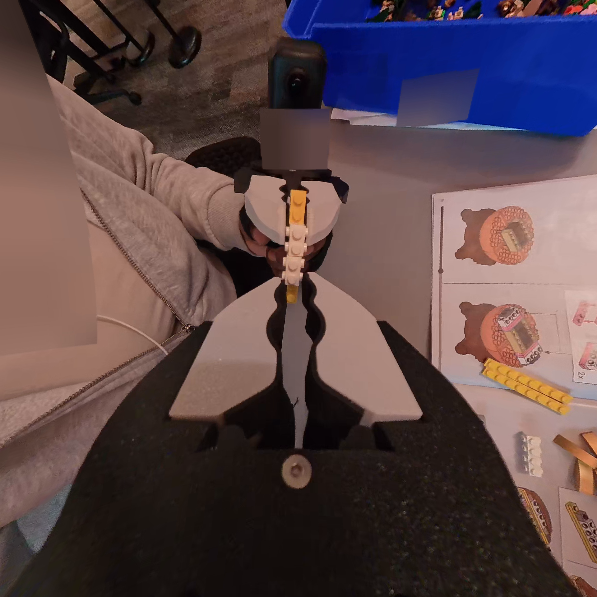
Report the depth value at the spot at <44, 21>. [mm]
I'd say 1344 mm.
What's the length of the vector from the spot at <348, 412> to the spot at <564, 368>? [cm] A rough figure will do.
Close to 26 cm.
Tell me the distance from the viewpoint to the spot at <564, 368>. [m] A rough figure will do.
0.21 m.
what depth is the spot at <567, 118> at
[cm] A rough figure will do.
The camera is 21 cm from the spot at <567, 118>.
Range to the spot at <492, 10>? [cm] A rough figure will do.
Maybe 27 cm.
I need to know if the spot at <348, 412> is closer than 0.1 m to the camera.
yes
